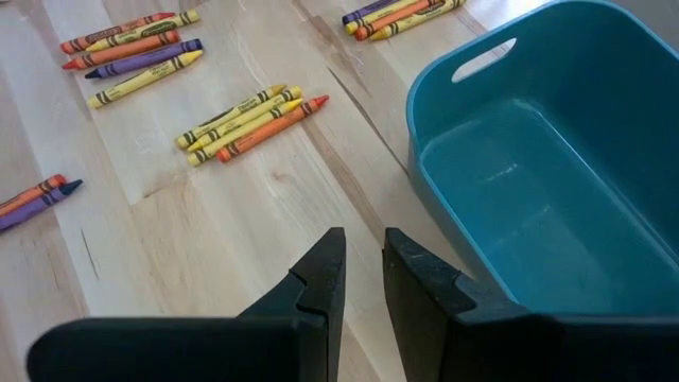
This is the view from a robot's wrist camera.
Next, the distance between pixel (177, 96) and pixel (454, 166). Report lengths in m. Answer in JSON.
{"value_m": 0.213}
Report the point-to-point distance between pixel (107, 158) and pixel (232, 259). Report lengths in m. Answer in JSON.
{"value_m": 0.121}
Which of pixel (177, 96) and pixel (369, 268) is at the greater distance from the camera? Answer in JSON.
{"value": "pixel (177, 96)"}
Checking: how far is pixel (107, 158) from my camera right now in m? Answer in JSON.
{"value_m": 0.247}
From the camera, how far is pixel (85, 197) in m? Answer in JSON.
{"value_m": 0.237}
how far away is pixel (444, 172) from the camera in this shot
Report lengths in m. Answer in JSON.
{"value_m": 0.237}
